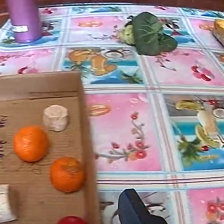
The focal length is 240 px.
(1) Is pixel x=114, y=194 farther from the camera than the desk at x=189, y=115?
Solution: Nope.
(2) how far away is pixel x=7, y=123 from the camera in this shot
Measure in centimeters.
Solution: 27.2 cm.
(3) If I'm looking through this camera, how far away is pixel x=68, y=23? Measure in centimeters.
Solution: 53.1 cm.
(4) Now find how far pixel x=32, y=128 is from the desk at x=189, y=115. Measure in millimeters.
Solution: 196 mm.
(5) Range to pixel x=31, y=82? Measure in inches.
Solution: 11.8 in.
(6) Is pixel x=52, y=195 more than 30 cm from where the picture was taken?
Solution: Nope.
